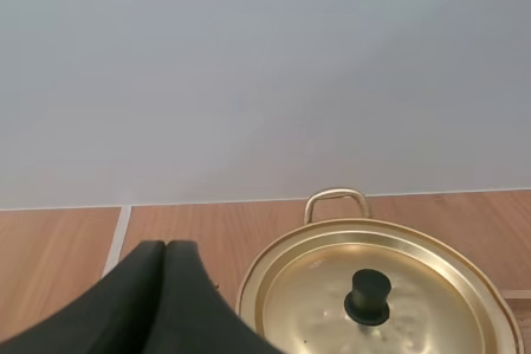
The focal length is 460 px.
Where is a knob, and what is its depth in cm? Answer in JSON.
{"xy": [368, 297], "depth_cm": 27.0}
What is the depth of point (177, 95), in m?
0.44
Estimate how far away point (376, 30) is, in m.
0.39
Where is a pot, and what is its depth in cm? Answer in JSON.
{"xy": [397, 338], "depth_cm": 27.0}
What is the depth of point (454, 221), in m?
0.45
